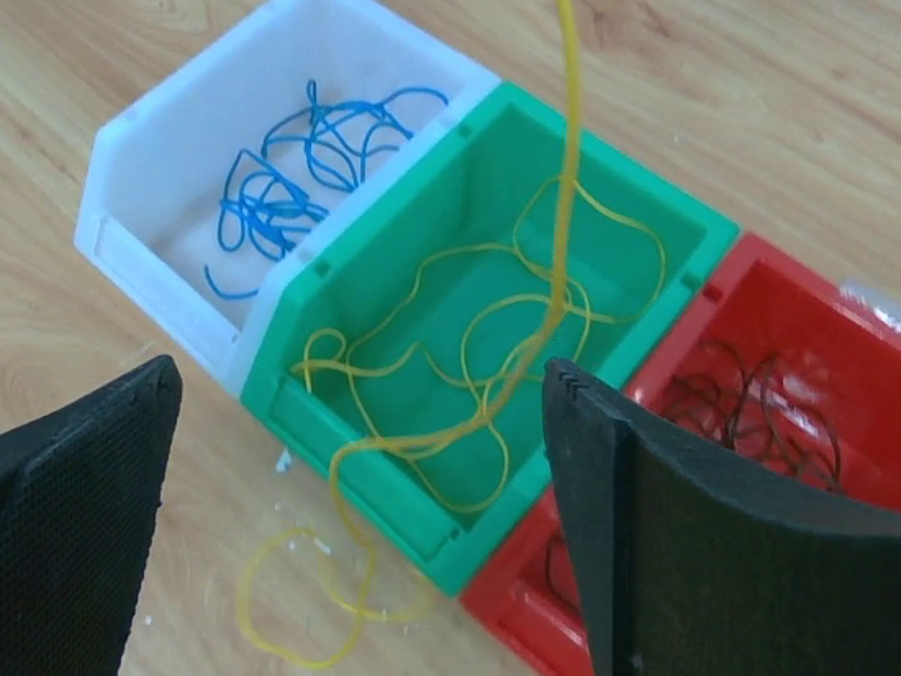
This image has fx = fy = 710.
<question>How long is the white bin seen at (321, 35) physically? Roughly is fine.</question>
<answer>around 0.18 metres</answer>
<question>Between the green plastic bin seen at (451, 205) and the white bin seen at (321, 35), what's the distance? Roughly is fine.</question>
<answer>around 0.12 metres</answer>
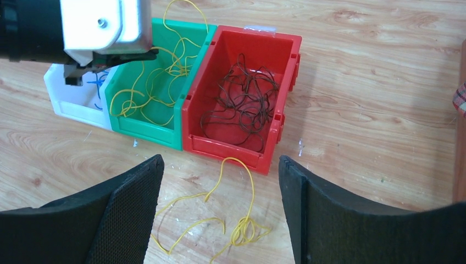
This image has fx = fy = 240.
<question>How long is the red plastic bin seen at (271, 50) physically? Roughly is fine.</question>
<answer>around 0.18 metres</answer>
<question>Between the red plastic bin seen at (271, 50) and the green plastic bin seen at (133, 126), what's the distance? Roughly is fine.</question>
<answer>around 0.22 metres</answer>
